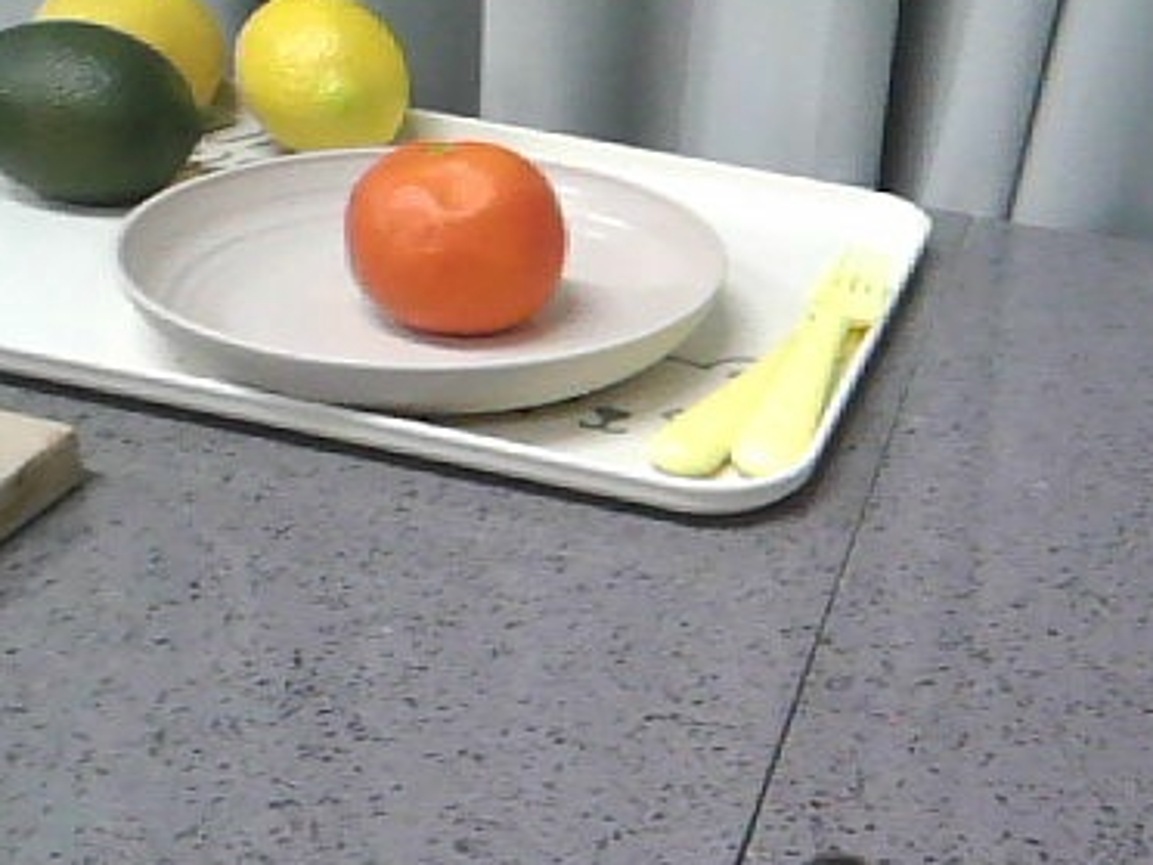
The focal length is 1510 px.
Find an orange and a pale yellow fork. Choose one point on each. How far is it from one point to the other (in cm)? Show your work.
Orange: at (457, 237), depth ≈ 47.6 cm
Pale yellow fork: at (785, 379), depth ≈ 48.1 cm
Gap in the image plane ≈ 11.2 cm
Depth gap = 48.1 − 47.6 = 0.5 cm
Straight-line distance = √(gap in the image plane² + depth gap²) = √(11.2² + 0.5²) = 11.2 cm
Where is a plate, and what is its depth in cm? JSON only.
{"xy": [237, 277], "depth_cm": 53.4}
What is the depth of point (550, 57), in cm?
68.6
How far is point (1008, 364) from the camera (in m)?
0.531
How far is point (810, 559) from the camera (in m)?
0.412
